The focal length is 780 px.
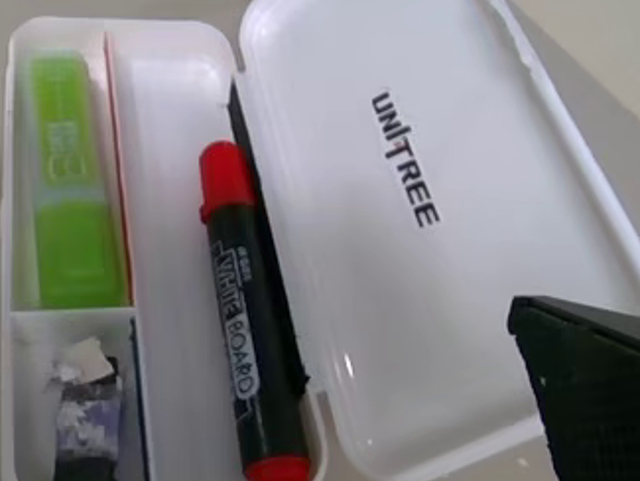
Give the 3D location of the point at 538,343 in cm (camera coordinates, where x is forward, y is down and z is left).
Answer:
(10.2, 1.3, -2.7)

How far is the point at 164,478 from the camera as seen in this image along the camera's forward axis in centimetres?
20.5

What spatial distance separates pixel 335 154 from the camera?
0.856 ft

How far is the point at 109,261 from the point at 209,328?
3.7 centimetres

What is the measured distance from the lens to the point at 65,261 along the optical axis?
23.1 centimetres

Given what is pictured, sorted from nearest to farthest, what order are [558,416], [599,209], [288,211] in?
1. [558,416]
2. [599,209]
3. [288,211]

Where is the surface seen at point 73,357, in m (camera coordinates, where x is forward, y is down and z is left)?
(0.209, 0.033, 0.068)

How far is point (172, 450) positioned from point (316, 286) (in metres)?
0.070

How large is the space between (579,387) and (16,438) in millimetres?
163

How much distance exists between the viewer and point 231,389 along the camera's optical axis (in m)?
0.220

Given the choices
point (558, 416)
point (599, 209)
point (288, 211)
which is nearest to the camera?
point (558, 416)

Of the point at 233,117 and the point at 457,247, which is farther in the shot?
the point at 233,117

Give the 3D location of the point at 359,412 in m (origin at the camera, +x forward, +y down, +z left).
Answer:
(0.222, 0.049, -0.011)

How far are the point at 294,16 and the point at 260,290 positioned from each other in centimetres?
12.1

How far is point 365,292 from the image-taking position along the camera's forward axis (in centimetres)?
23.6

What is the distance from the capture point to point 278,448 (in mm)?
204

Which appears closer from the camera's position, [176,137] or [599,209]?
[599,209]

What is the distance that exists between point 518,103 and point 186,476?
0.438ft

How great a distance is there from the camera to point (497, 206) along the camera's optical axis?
0.213 m

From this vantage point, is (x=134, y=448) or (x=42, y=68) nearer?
(x=134, y=448)

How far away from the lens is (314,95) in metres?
0.279

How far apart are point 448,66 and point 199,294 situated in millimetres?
102

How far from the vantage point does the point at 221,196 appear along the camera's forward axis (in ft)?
0.845
